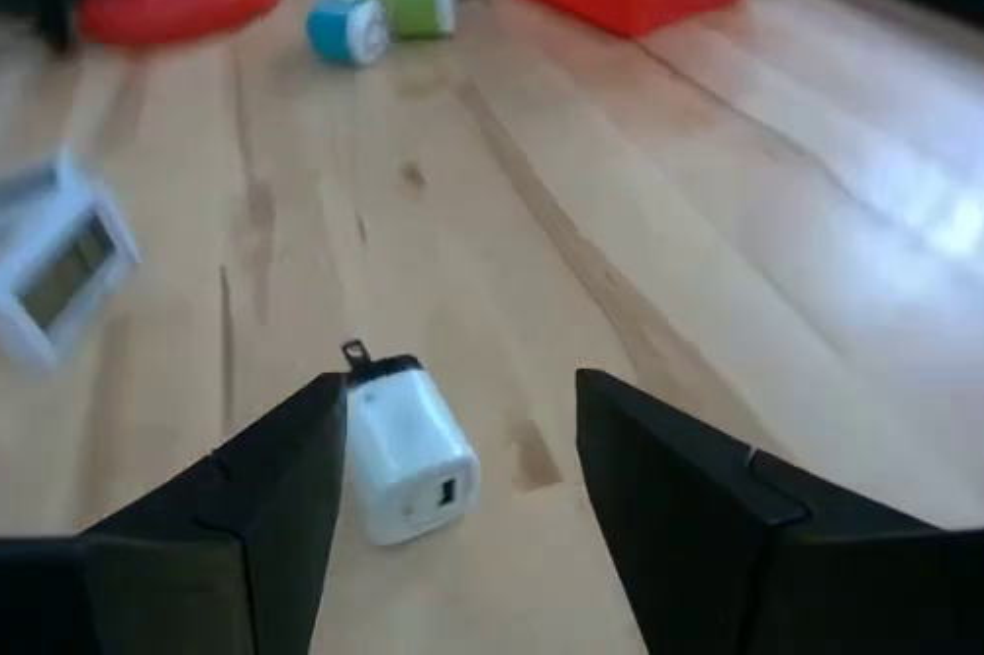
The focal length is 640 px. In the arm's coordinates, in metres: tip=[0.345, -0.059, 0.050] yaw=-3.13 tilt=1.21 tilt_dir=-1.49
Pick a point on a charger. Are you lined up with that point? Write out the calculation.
Charger: pixel (408, 448)
Where the gripper would land, going straight down: (506, 571)
Gap right in the image ≈ -0.018 m
Gap up in the image ≈ 0.016 m
Image right, in the arm's axes = (cos(yaw), sin(yaw)) = (cos(-3.13), sin(-3.13)) = (-1.000, -0.012)
Image up, in the arm's axes = (-sin(yaw), cos(yaw)) = (0.012, -1.000)
Move = gap right × image right + gap up × image up = -0.018 × (-1.000, -0.012) + 0.016 × (0.012, -1.000) = (0.018, -0.016) m
Target = tip + move = (0.345, -0.059) + (0.018, -0.016) = (0.363, -0.075) m
Length of the move = √(0.018² + (-0.016)²) = 0.024 m
Lined up (within 0.02 m)? 0.024 ≥ 0.02, so no
